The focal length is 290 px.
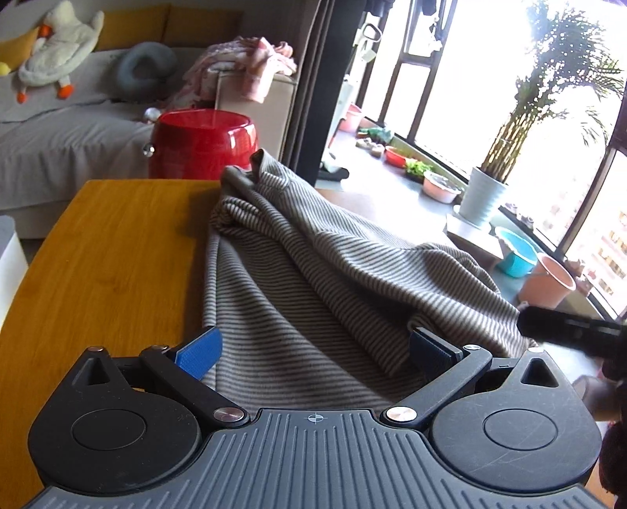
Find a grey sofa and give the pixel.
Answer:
(70,129)

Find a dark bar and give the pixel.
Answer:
(572, 329)

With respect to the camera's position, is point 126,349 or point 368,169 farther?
point 368,169

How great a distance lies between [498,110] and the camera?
184.9 cm

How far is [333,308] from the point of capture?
0.737 feet

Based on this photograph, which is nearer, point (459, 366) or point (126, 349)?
point (459, 366)

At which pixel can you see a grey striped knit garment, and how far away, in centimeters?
(313, 275), 23.9 centimeters

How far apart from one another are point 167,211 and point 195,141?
296 mm

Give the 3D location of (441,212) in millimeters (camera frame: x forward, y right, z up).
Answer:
(2011, 934, 341)

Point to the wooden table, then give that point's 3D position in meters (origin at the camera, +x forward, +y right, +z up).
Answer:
(109, 265), at (0.229, -0.194, -0.007)

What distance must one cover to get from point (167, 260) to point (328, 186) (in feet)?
5.38

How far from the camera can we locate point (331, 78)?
124.2 cm

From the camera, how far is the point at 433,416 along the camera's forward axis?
0.06 m

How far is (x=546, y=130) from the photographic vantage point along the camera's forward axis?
1.44 m

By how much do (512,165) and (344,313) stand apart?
6.658 feet

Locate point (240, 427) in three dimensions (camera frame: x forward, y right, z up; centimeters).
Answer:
(5.5, -1.6, -3.7)

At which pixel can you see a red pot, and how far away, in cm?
[203, 142], 54.5 cm

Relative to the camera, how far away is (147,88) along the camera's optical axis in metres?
1.01

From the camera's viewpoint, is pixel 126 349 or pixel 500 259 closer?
pixel 126 349

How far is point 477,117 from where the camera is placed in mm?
2081

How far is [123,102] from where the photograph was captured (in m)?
0.99

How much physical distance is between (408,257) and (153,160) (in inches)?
22.77
